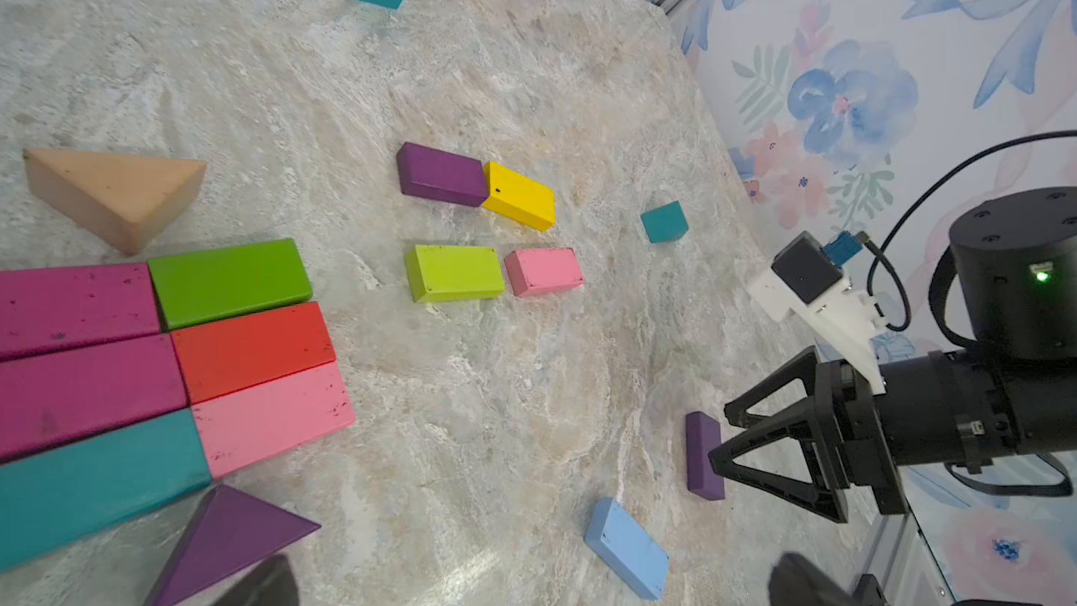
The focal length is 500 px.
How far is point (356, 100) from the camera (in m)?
0.319
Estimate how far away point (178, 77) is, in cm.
25.2
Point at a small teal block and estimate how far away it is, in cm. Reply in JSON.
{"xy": [665, 223], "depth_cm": 48.9}
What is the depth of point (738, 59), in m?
0.727
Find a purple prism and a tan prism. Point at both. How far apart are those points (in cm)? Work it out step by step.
Purple prism: at (221, 547), depth ≈ 17.4 cm
Tan prism: at (117, 192), depth ≈ 19.2 cm
Gap in the image plane ≈ 13.1 cm
Depth gap = 19.2 - 17.4 = 1.8 cm
Straight-line distance = sqrt(gap in the image plane^2 + depth gap^2) = sqrt(13.1^2 + 1.8^2) = 13.2 cm
